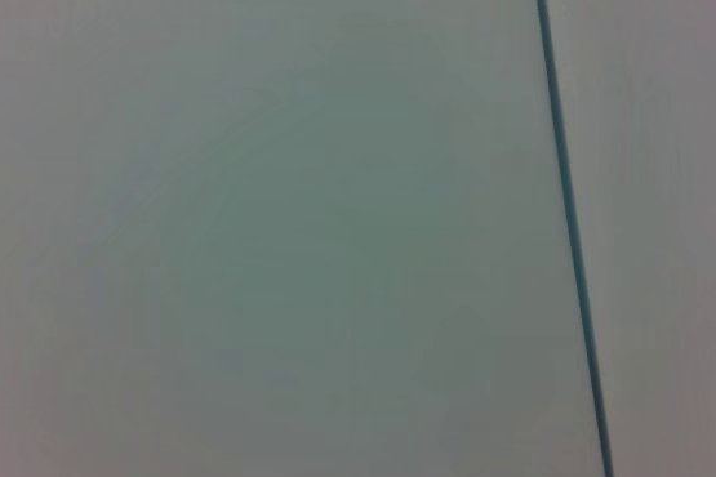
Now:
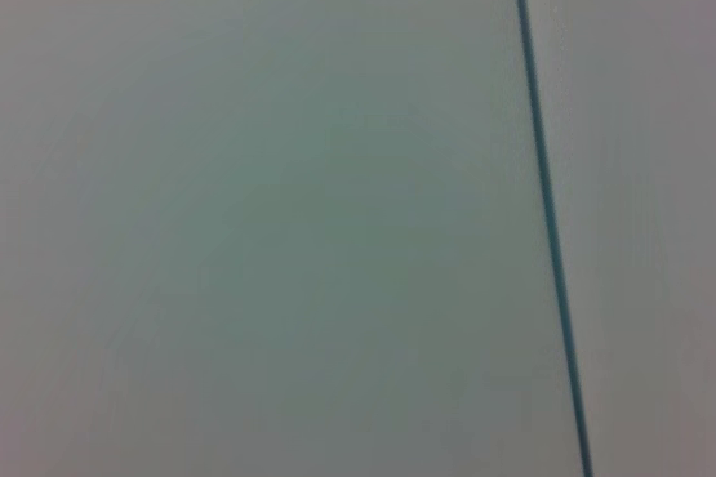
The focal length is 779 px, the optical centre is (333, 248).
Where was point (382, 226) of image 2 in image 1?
[377, 275]
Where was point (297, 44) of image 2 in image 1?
[290, 94]
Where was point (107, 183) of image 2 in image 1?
[98, 236]
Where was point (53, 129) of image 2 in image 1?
[43, 183]
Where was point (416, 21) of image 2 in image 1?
[409, 70]
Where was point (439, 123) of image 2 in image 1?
[433, 171]
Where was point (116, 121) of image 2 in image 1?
[107, 174]
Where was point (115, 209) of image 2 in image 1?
[105, 262]
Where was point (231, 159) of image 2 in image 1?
[224, 210]
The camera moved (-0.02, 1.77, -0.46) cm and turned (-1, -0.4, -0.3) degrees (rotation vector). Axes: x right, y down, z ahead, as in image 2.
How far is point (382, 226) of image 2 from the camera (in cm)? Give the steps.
Match in image 1: (377, 275)
Lens distortion: small
Corrected for the turn = (377, 275) rotated by (1, 0.4, 0.3) degrees = (382, 262)
Shift in y = 262 - 226 = 36 px
Pixels from centre = 262 - 248 = 14 px
Depth = (focal length * move down - pixels from centre * move ahead) / shift = (779 * 1.77 - 14 * (-0.46)) / 36 = (1378.83 - (-6.44)) / 36 = 1385.27 / 36 = 38.5 cm
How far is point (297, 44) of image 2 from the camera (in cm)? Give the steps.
Match in image 1: (290, 94)
Lens distortion: small
Corrected for the turn = (290, 94) rotated by (1, 0.4, 0.3) degrees = (296, 80)
Shift in y = 80 - 44 = 36 px
Pixels from centre = 80 - 248 = -168 px
Depth = (focal length * move down - pixels from centre * move ahead) / shift = (779 * 1.77 - (-168) * (-0.46)) / 36 = (1378.83 - 77.28) / 36 = 1301.55 / 36 = 36.2 cm
